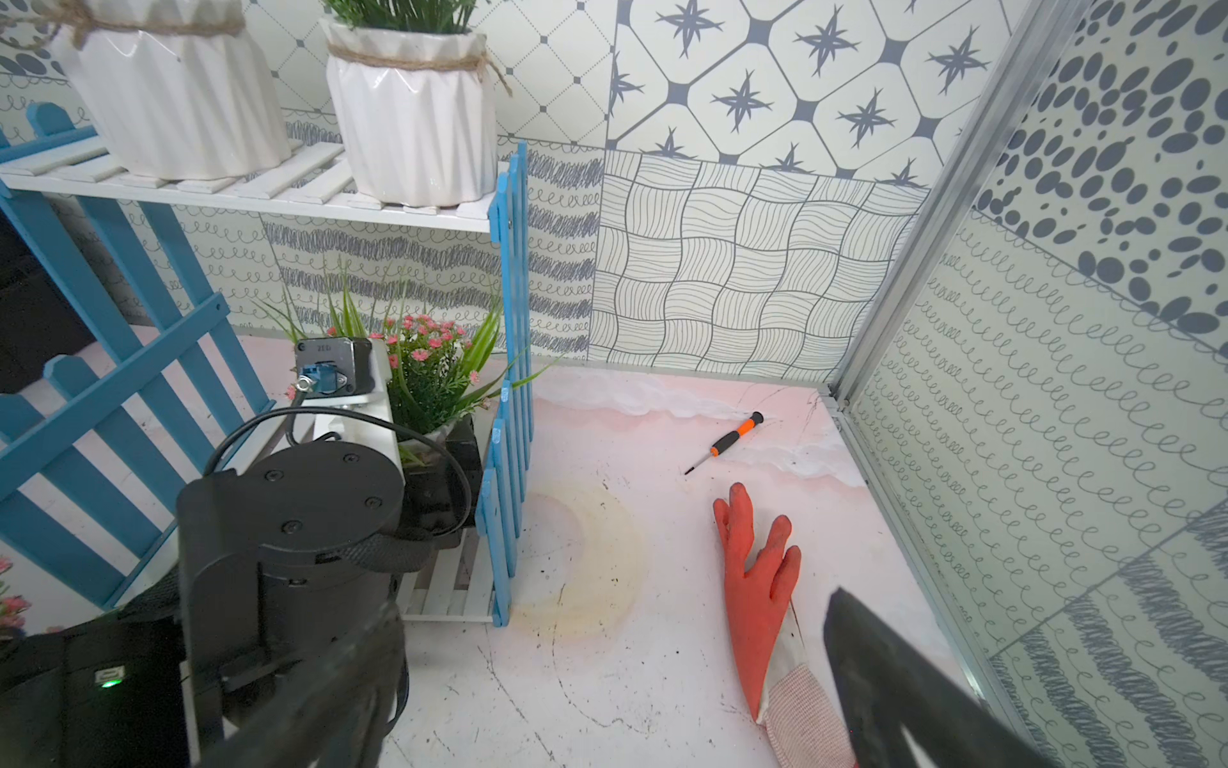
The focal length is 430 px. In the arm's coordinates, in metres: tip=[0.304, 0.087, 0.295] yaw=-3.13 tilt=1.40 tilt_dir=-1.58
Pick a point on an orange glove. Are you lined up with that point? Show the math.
Orange glove: pixel (756, 578)
Going straight down, the gripper lands: below the picture
Error right in the picture: about 0.154 m
Error up in the picture: about 0.160 m
Picture right, in the arm's axes = (cos(yaw), sin(yaw)) = (cos(-3.13), sin(-3.13)) = (-1.000, -0.012)
Picture up, in the arm's axes = (-sin(yaw), cos(yaw)) = (0.012, -1.000)
Move = error right * picture right + error up * picture up = 0.154 * (-1.000, -0.012) + 0.160 * (0.012, -1.000) = (-0.152, -0.162) m
New position = tip + move = (0.304, 0.087) + (-0.152, -0.162) = (0.152, -0.075) m
Length of the move = sqrt((-0.152)^2 + (-0.162)^2) = 0.222 m
Lined up (within 0.02 m)? 0.222 >= 0.02, so no
